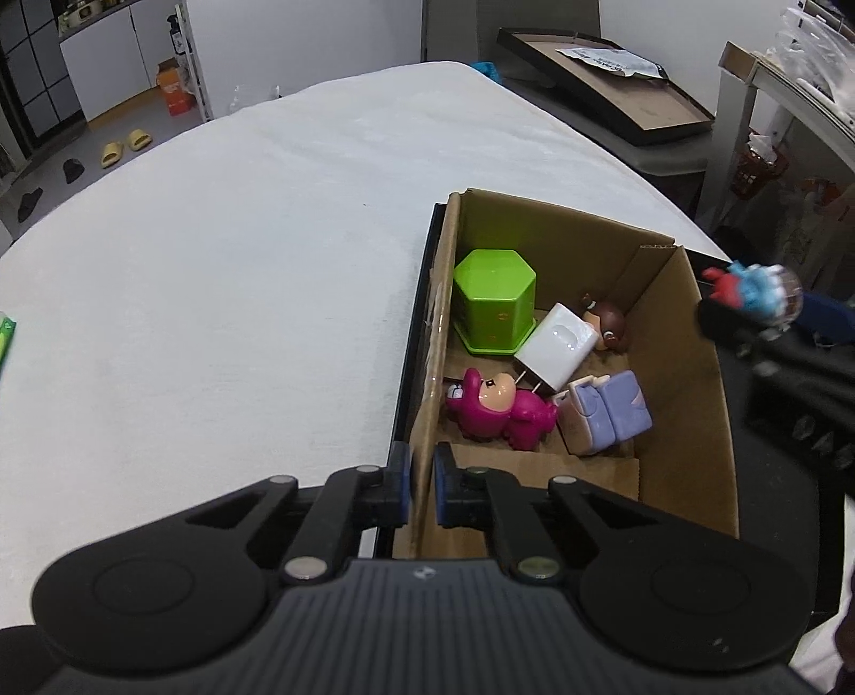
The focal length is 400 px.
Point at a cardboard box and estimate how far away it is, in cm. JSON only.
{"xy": [690, 385], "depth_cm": 19.4}
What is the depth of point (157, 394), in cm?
26.1
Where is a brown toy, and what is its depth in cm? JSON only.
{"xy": [607, 324], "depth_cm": 26.1}
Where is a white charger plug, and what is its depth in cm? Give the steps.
Location: (559, 353)
Opposite edges: (534, 329), (580, 364)
Apparent size = sqrt((580 - 534)^2 + (364 - 329)^2) = 58 px
Physical size ≈ 3.8 cm
Distance from the camera = focal length * physical size / apparent size = 400 * 3.8 / 58 = 26.2 cm
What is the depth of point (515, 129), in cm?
45.9
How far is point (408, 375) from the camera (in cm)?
25.8
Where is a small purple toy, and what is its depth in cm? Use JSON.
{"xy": [609, 412], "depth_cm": 21.3}
